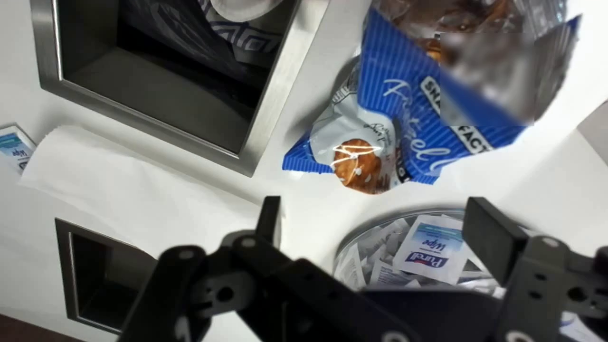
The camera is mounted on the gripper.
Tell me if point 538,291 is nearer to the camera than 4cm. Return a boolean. False
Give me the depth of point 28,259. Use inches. 19.0in
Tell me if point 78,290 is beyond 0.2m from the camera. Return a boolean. True
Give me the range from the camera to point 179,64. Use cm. 29.4cm
